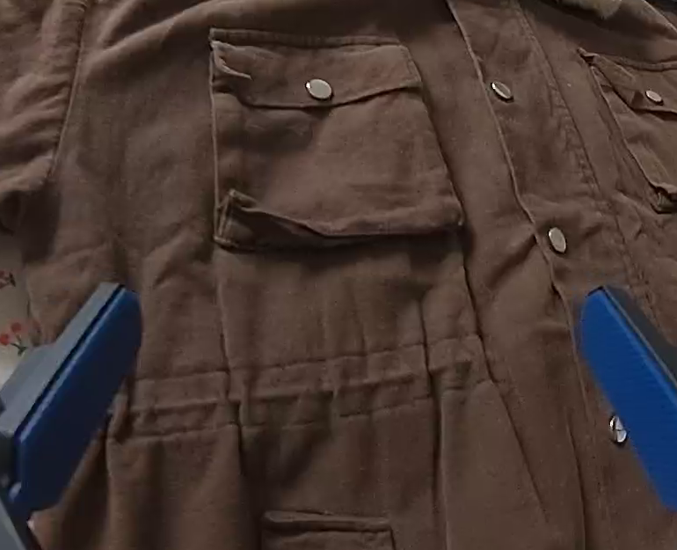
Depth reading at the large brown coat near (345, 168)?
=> 274 millimetres
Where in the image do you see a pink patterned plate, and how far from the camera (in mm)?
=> not in frame
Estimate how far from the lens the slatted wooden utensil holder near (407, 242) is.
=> slatted wooden utensil holder not visible
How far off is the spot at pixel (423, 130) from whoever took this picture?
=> 290 millimetres
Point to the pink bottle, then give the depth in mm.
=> not visible
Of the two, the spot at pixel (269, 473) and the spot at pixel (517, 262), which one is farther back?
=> the spot at pixel (517, 262)
